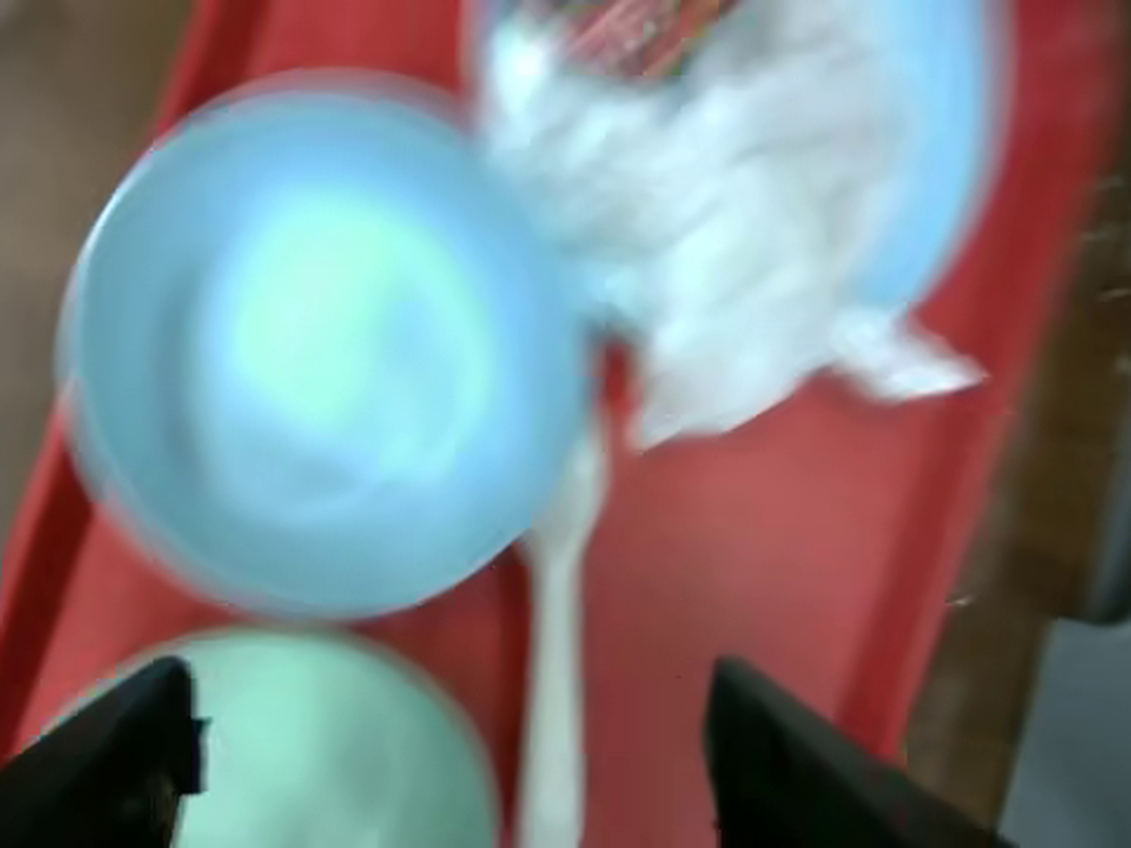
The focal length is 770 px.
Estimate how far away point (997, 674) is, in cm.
31.7
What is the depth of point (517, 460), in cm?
21.1
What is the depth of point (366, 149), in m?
0.19
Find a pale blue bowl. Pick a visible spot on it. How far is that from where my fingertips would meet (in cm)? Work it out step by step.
Where the fingertips would meet: at (450, 697), depth ≈ 9.5 cm
Pale blue bowl: at (319, 342), depth ≈ 21.8 cm
Ahead = object depth − fingertip depth = 21.8 − 9.5 = 12.3 cm
Right of the fingertips ≈ -3.8 cm
Down from the fingertips ≈ -5.8 cm
Total distance = √(ahead² + right² + down²) = √(12.3² + (-3.8)² + (-5.8)²) = 14.1 cm
